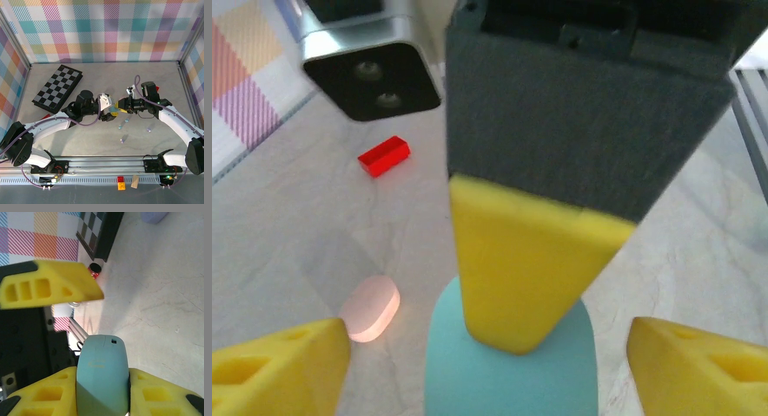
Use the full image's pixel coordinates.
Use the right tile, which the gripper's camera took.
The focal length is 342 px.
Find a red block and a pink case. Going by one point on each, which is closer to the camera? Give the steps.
Red block: pixel (384, 156), depth ≈ 45.0 cm
Pink case: pixel (370, 307), depth ≈ 29.5 cm
Compare the depths: 29.5 < 45.0
Closer: pink case
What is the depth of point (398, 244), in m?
0.374
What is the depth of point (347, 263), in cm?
36.5
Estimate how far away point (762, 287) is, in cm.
28.9
